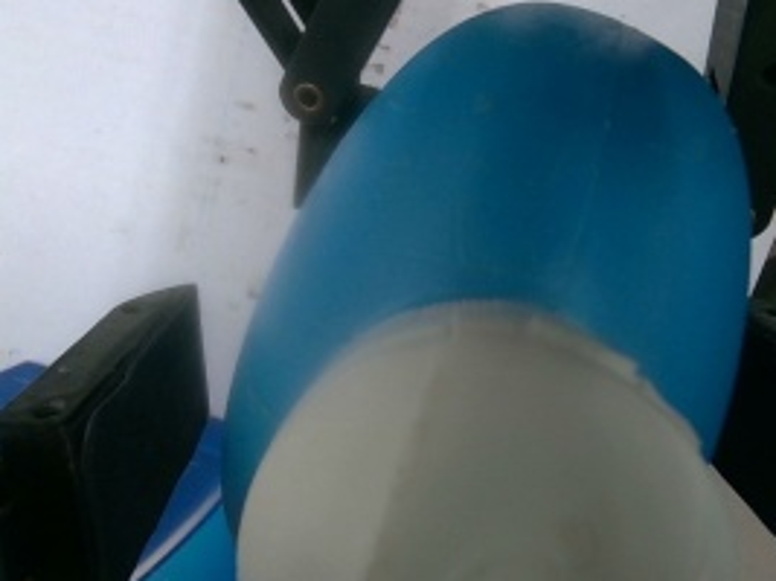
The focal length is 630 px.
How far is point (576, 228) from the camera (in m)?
0.064
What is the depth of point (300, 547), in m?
0.056
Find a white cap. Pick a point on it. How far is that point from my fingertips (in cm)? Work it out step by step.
Where the fingertips would meet: pixel (435, 321), depth ≈ 11.4 cm
White cap: pixel (486, 492), depth ≈ 5.3 cm
Forward = object depth - fingertip depth = 5.3 - 11.4 = -6.1 cm
Right of the fingertips ≈ -0.1 cm
Down from the fingertips ≈ 1.1 cm
Straight-line distance = √(forward² + right² + down²) = √((-6.1)² + (-0.1)² + 1.1²) = 6.2 cm
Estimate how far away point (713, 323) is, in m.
0.069
